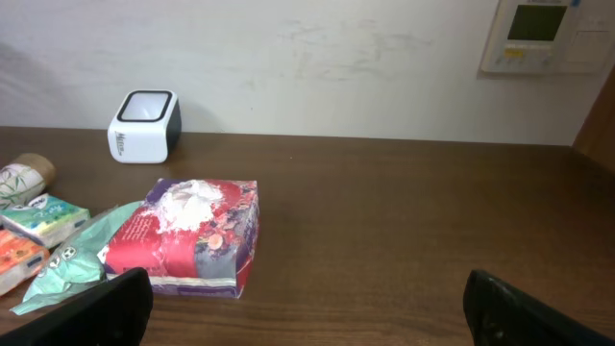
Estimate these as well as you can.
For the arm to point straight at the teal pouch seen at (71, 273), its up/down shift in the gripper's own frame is 0.117 m down.
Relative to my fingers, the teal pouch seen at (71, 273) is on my left.
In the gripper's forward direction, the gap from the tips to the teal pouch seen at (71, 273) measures 0.131 m.
